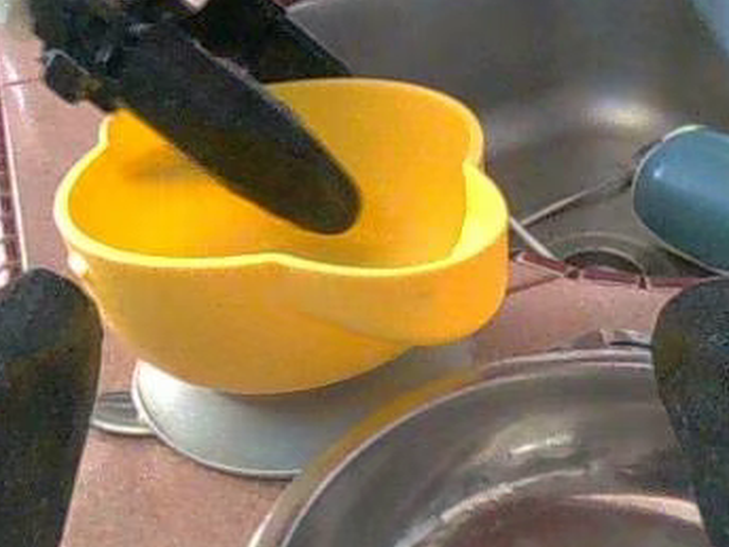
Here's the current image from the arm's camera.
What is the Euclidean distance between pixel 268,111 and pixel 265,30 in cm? Around 5.2 cm.
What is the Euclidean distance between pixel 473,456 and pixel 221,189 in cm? Around 11.2 cm.
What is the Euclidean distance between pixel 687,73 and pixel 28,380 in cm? Around 63.5 cm.
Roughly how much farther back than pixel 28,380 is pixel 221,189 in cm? Around 17.7 cm.
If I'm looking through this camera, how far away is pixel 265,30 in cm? Around 26.0 cm.
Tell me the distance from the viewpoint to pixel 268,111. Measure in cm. Around 22.0 cm.
